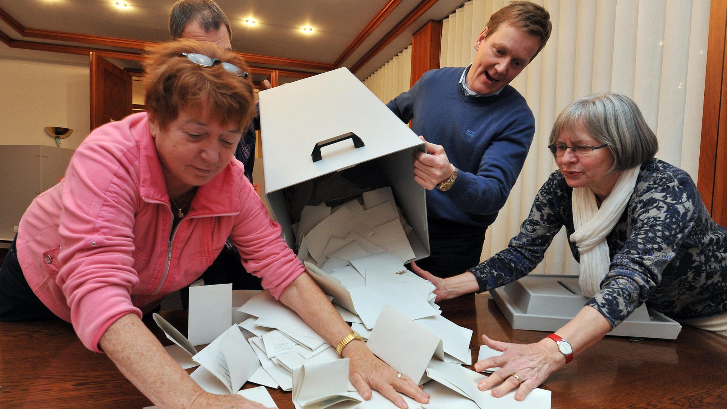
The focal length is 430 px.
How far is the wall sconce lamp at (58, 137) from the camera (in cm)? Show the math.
Opposite edges: (45, 130), (73, 130)
Actual size ≈ 34.4 cm
Size in pixels = 73 − 45 = 28 px
Distance from the camera = focal length × actual size ÷ size in pixels = 430 × 34.4 ÷ 28 = 528.3 cm
